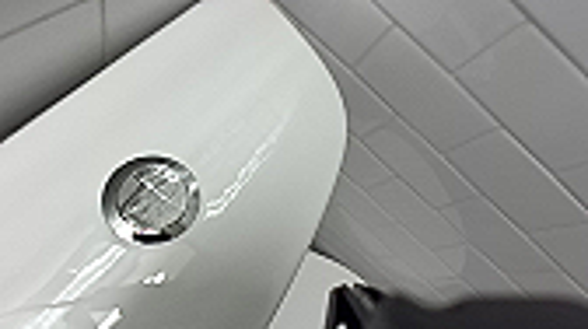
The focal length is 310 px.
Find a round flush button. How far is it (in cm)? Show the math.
Position in the image: (152, 190)
Edge pixels: (150, 159), (150, 243)
Apparent span = 243 − 159 = 84 px
Real span ≈ 5.7 cm
Distance from the camera = focal length × real span ÷ apparent span = 310 × 5.7 ÷ 84 = 21.0 cm
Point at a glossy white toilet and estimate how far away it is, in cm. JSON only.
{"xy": [211, 110], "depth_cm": 25.0}
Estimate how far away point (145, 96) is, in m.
0.23
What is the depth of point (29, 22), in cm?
19.2
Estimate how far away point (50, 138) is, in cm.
20.3
